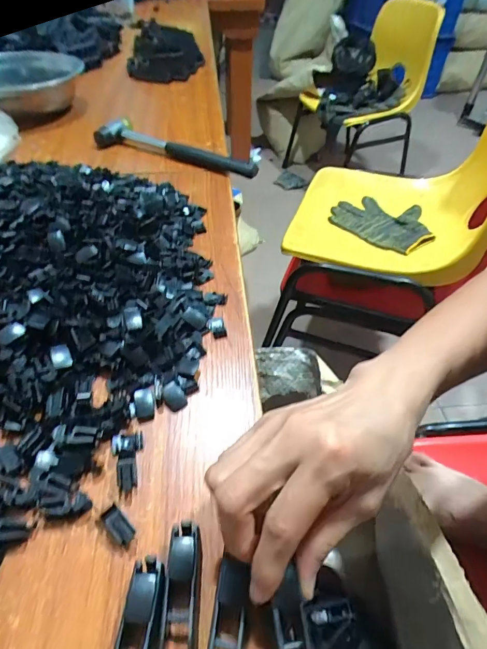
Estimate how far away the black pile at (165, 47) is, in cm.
82.3
